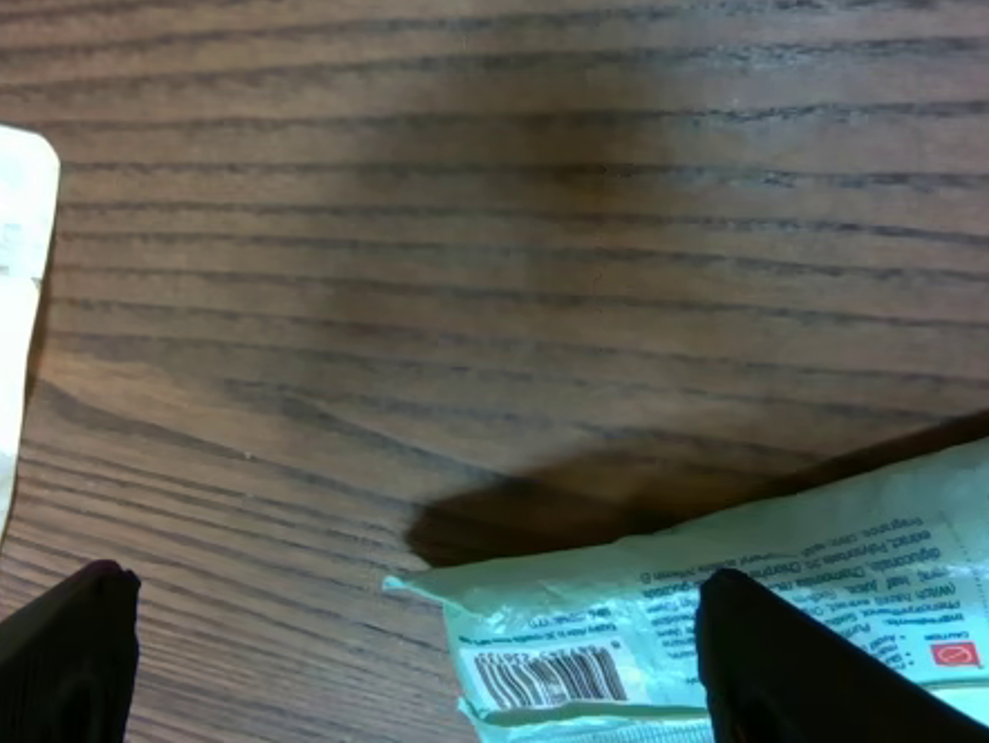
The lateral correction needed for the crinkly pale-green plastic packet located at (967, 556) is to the right.
